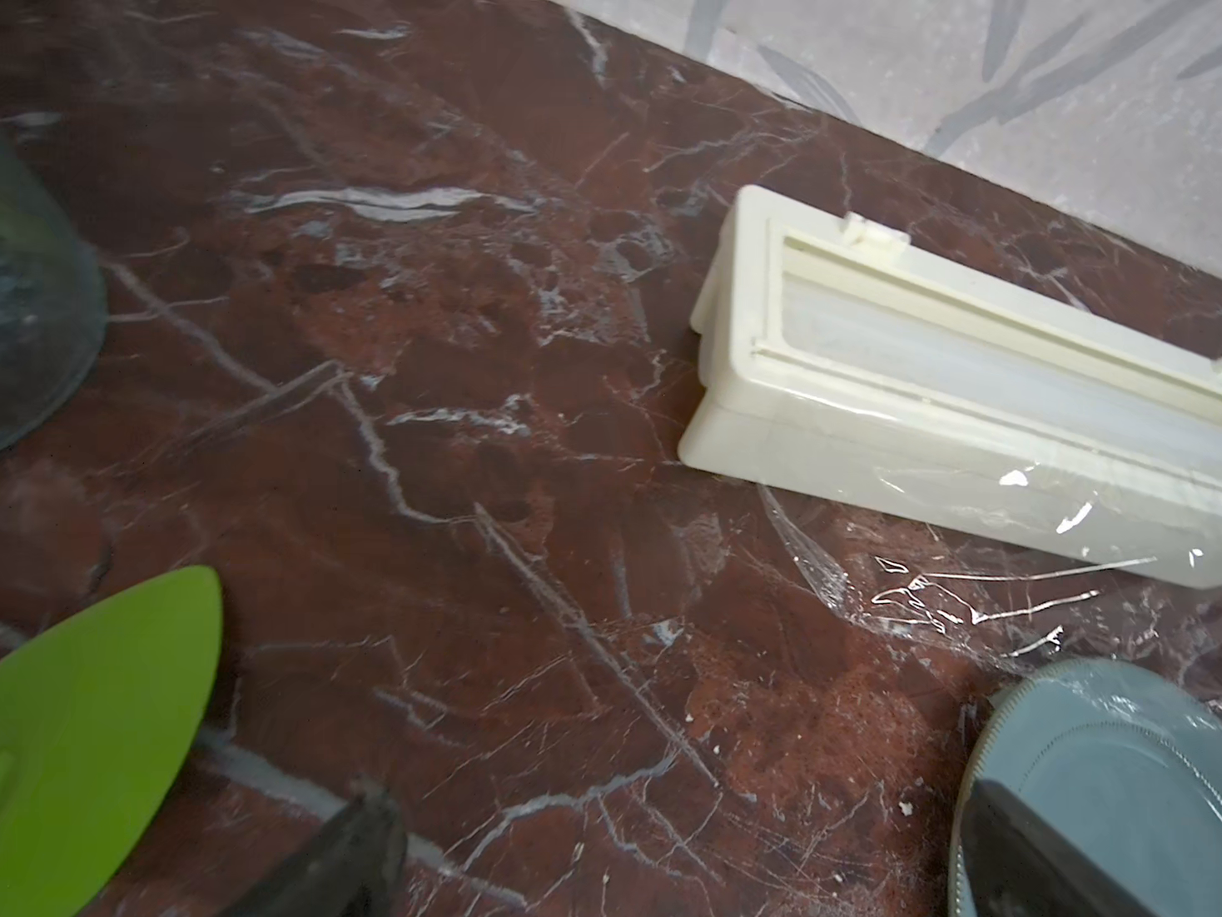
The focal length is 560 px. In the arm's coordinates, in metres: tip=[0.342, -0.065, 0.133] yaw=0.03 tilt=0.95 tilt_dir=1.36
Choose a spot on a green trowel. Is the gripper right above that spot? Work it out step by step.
Green trowel: at (26, 784)
Going straight down, the gripper lands at: (572, 795)
Error right in the picture ~ -0.142 m
Error up in the picture ~ 0.004 m
Picture right, in the arm's axes = (cos(yaw), sin(yaw)) = (cos(0.03), sin(0.03)) = (1.000, 0.030)
Picture up, in the arm's axes = (-sin(yaw), cos(yaw)) = (-0.030, 1.000)
Move = error right * picture right + error up * picture up = -0.142 * (1.000, 0.030) + 0.004 * (-0.030, 1.000) = (-0.142, 0.000) m
Goal = tip + move = (0.342, -0.065) + (-0.142, 0.000) = (0.200, -0.065) m
Length of the move = sqrt((-0.142)**2 + 0.000**2) = 0.142 m
Lined up (within 0.02 m)? 0.142 >= 0.02, so no
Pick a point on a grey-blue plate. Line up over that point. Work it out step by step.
Grey-blue plate: at (1113, 754)
Going straight down, the gripper lands at: (572, 795)
Error right in the picture ~ 0.250 m
Error up in the picture ~ 0.014 m
Picture right, in the arm's axes = (cos(yaw), sin(yaw)) = (cos(0.03), sin(0.03)) = (1.000, 0.030)
Picture up, in the arm's axes = (-sin(yaw), cos(yaw)) = (-0.030, 1.000)
Move = error right * picture right + error up * picture up = 0.250 * (1.000, 0.030) + 0.014 * (-0.030, 1.000) = (0.250, 0.021) m
Goal = tip + move = (0.342, -0.065) + (0.250, 0.021) = (0.592, -0.044) m
Length of the move = sqrt(0.250**2 + 0.021**2) = 0.251 m
Lined up before moving (within 0.02 m)? 0.251 >= 0.02, so no
